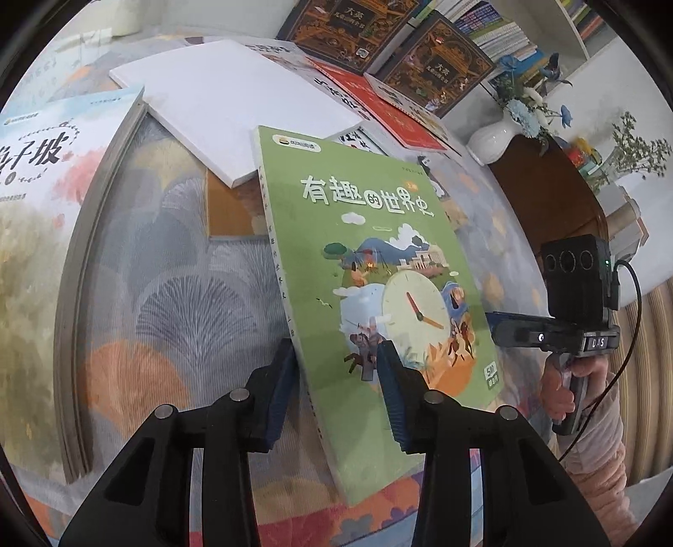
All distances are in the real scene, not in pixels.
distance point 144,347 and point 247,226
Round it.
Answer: Approximately 3 in.
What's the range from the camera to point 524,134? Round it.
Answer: Approximately 17 in.
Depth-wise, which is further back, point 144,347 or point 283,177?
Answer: Point 283,177.
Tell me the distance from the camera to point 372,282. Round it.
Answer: Approximately 6 in.
